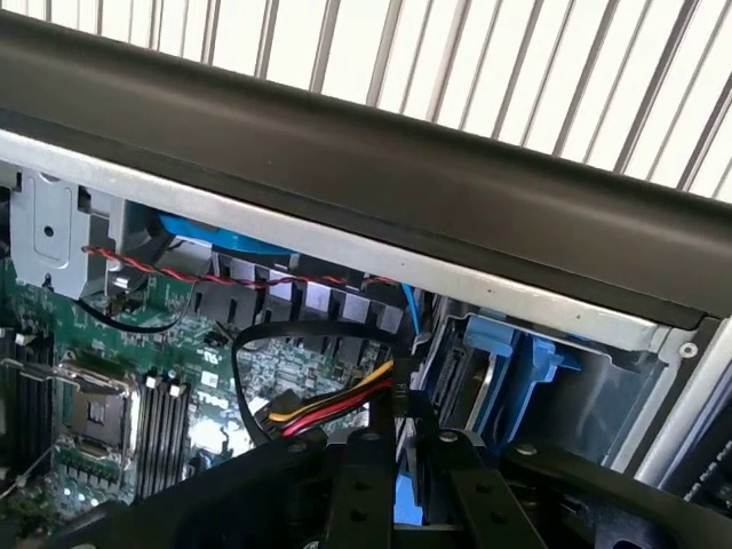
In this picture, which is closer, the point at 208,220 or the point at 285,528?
the point at 285,528

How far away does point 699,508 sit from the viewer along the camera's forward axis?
3.18 inches

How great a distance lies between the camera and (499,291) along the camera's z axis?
0.462ft

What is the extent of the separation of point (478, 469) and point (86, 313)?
0.37m

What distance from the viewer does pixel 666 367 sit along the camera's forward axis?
139 mm

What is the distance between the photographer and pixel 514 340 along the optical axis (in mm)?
201

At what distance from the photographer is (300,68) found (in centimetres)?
29.8

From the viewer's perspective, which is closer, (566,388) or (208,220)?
(208,220)

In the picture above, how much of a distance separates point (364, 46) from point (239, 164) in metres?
0.19

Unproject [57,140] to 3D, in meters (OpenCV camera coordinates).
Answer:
(-0.108, -0.049, 0.156)

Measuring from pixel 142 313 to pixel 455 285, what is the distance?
293 mm

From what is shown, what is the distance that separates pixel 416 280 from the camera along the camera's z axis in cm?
14.5

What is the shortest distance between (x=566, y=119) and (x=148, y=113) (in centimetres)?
24.4

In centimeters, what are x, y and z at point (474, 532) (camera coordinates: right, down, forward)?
(1.7, 4.1, 7.2)

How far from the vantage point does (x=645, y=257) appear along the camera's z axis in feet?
0.43

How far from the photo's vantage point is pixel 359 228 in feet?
0.47

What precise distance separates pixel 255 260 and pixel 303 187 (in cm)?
9.6

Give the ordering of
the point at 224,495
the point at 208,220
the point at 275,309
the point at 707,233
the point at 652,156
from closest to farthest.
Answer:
the point at 224,495 < the point at 707,233 < the point at 208,220 < the point at 275,309 < the point at 652,156

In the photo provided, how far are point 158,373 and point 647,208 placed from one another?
35.8 cm

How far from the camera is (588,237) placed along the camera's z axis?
131 mm

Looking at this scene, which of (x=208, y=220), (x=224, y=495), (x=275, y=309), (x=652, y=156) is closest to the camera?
(x=224, y=495)

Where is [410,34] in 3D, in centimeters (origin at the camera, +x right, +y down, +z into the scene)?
(2.8, -15.5, 28.3)
